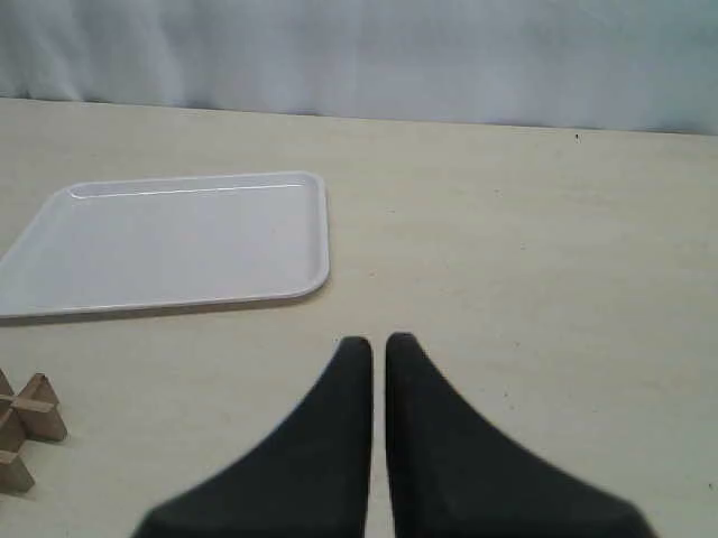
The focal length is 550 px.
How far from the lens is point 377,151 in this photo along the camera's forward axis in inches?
24.17

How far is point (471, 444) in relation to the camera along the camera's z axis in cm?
7.3

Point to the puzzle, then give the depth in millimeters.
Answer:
(22, 430), 318 millimeters

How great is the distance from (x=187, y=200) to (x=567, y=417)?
379 millimetres

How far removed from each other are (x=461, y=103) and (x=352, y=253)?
11.76 inches

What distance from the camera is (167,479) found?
0.294 meters

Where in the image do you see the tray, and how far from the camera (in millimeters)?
[169, 240], 473 millimeters

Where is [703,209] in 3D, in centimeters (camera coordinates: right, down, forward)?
(31.5, -3.4, 50.8)

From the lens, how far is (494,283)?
0.424 metres

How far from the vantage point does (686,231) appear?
0.478 meters

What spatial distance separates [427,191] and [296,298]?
7.74 inches

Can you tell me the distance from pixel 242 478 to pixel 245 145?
1.957 ft

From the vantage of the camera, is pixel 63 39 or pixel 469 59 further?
pixel 63 39

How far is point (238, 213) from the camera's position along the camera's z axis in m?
0.509

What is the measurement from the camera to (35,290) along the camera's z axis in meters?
0.421

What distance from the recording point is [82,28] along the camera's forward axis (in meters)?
0.687

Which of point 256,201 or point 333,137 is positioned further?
point 333,137

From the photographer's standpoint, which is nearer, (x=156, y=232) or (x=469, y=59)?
(x=156, y=232)

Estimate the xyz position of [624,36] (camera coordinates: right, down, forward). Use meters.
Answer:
(0.282, -0.223, 0.591)
